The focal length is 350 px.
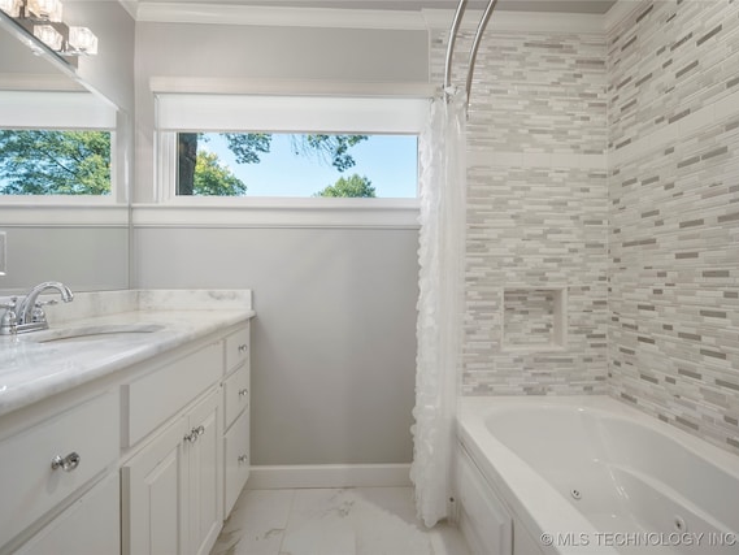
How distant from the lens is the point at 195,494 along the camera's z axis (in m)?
1.06

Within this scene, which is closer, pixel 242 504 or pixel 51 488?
pixel 51 488

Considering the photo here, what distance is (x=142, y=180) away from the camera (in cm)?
170

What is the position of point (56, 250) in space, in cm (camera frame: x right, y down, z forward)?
(-116, -10, 128)

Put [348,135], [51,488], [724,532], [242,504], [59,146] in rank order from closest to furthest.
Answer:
[51,488]
[724,532]
[59,146]
[242,504]
[348,135]

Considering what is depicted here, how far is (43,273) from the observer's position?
122 centimetres

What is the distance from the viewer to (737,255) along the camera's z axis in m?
1.16

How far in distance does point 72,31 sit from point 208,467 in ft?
5.49

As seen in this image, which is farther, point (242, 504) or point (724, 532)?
point (242, 504)

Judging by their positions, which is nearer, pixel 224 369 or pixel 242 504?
pixel 224 369

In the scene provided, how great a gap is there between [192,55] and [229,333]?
1.38 m

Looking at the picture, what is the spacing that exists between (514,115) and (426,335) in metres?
1.17

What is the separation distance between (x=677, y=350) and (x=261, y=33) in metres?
2.29

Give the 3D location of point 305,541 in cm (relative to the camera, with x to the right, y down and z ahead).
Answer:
(-25, 103, 136)

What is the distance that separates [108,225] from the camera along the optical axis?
1537mm

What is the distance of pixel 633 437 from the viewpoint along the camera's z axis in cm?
144

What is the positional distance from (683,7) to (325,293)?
1.83 m

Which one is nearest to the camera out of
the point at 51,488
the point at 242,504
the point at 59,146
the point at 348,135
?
the point at 51,488

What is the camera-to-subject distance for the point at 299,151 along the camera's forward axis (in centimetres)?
184

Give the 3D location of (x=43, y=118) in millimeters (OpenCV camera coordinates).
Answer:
(-1150, -559, 1210)

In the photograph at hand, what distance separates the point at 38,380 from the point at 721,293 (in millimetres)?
1816

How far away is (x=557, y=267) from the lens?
5.72 ft

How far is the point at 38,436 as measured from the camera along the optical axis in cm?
52
